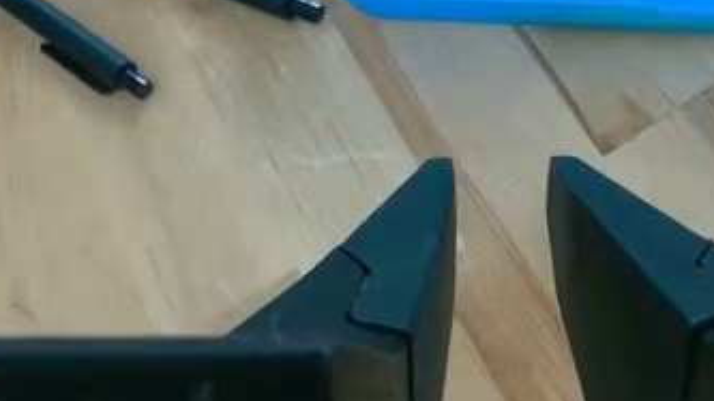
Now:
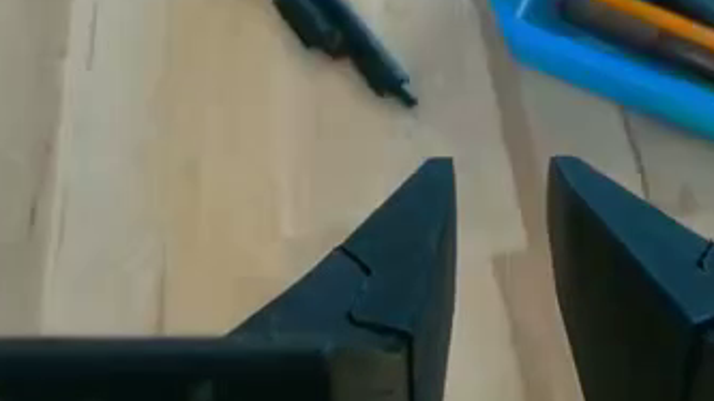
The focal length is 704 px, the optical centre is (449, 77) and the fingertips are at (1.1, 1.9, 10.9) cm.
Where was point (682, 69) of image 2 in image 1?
out of view
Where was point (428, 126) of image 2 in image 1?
[289, 139]
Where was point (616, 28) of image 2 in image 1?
out of view
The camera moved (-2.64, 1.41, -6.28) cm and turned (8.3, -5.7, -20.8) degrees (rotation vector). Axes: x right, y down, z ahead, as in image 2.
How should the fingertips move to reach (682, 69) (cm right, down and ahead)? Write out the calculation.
In image 1: out of view, so can't triangulate
Depth by eye ≈ 25.7 cm
Right of the camera = (x - centre x) × depth / focal length = (682 - 449) × 25.7 / 704 = 8.5 cm
Down from the camera = (y - centre y) × depth / focal length = (69 - 77) × 25.7 / 704 = -0.3 cm
From the fingertips = (right, down, depth) - fingertips = (8.5, -0.3, 25.7) - (1.1, 1.9, 10.9) = (7.4, -2.2, 14.8) cm
Is that point where the fingertips would close? no
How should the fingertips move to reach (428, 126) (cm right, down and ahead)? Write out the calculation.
In image 1: (289, 139)
Lens distortion: small
Corrected for the turn = (289, 139) rotated by (-8.3, 5.7, 20.8) degrees = (328, 191)
Disparity in x = 328 - 428 = -100 px
Pixels from centre = 328 - 449 = -121 px
Depth = (focal length × move right - pixels from centre × move ahead) / disparity = (704 × (-2.64) - (-121) × (-6.28)) / (-100) = (-1858.56 - 759.88) / (-100) = -2618.44 / (-100) = 26.2 cm
Right of the camera = (x - centre x) × depth / focal length = (428 - 449) × 26.2 / 704 = -0.8 cm
Down from the camera = (y - centre y) × depth / focal length = (126 - 77) × 26.2 / 704 = 1.8 cm
From the fingertips = (right, down, depth) - fingertips = (-0.8, 1.8, 26.2) - (1.1, 1.9, 10.9) = (-1.9, -0.1, 15.3) cm
Is that point where the fingertips would close? no
